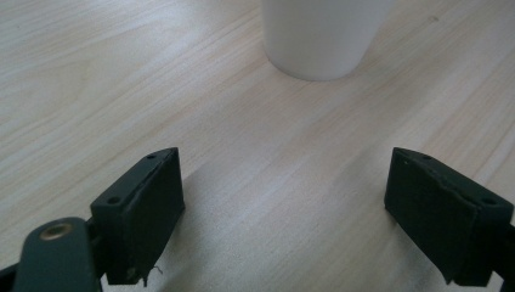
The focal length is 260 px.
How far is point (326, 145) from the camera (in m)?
0.117
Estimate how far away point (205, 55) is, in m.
0.146
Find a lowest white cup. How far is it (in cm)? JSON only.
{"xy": [318, 32], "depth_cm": 11.1}
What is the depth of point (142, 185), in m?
0.068
